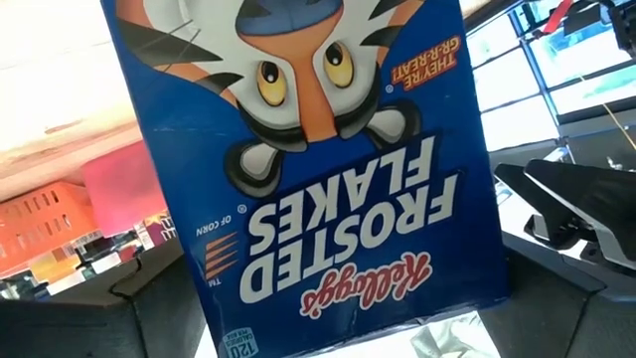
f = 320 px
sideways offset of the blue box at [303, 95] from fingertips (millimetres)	left 13
